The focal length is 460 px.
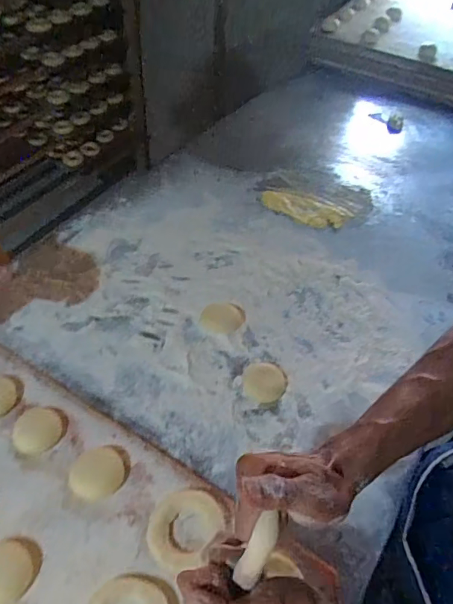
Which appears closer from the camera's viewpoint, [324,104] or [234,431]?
[234,431]

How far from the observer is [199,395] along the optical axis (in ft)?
1.873

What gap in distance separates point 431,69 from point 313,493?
4.106 ft

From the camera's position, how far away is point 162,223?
77.4 centimetres

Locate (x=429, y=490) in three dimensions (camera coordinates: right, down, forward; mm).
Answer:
(196, 183, 442)

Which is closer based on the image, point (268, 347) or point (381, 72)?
point (268, 347)

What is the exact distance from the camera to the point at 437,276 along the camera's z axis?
2.414ft

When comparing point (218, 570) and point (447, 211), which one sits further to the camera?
point (447, 211)

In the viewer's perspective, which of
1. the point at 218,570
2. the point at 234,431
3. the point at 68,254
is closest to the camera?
the point at 218,570

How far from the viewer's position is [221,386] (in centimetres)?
58.0

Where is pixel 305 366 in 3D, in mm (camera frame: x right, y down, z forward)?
(105, 86, 611)

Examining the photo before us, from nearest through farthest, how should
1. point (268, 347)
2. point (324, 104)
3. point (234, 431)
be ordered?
point (234, 431) < point (268, 347) < point (324, 104)

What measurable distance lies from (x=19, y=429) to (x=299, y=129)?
883mm

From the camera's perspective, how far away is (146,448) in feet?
1.696

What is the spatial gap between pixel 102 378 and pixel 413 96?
1.058 meters

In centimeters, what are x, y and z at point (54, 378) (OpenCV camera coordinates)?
(-21.4, 9.6, 56.9)

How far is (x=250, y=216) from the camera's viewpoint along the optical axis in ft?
2.642

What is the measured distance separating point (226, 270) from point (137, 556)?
0.409 meters

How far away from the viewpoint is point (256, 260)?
73.1 cm

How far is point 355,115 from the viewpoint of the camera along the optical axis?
3.734 feet

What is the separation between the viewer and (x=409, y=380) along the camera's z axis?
16.25 inches

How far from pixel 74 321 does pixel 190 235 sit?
237mm

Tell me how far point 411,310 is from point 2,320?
0.591 m
